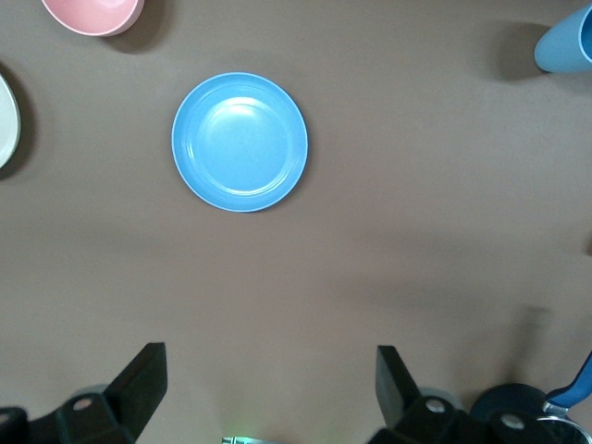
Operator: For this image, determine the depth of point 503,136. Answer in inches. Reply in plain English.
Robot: The range from the camera to point 503,136 is 20.5 inches.
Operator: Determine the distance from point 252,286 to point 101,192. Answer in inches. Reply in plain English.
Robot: The 3D distance between point 252,286 and point 101,192 comes to 11.2 inches.
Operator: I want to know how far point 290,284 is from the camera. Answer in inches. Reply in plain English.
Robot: Point 290,284 has a depth from the camera of 23.1 inches.
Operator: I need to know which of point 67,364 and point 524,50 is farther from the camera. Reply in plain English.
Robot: Of point 67,364 and point 524,50, the camera is farther from point 67,364.
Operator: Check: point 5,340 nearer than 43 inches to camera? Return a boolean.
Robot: true
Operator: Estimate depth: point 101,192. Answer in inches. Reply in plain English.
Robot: Point 101,192 appears at a camera distance of 22.2 inches.
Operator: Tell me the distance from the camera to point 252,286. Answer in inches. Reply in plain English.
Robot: From the look of it, point 252,286 is 23.2 inches from the camera.
